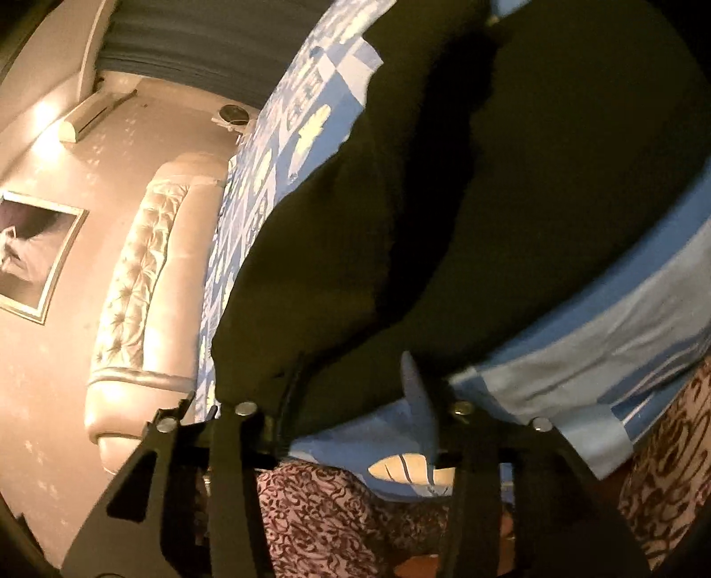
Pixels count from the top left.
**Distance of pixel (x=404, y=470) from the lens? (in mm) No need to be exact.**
160 mm

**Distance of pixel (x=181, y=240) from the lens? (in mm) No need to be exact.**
1240 mm

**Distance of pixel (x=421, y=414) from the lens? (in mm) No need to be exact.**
82 mm

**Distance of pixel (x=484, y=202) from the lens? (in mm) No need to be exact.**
103 mm

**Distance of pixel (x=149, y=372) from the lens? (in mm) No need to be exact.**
844 mm

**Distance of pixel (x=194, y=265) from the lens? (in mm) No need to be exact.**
1201 mm

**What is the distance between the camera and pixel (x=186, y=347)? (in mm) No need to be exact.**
993 mm

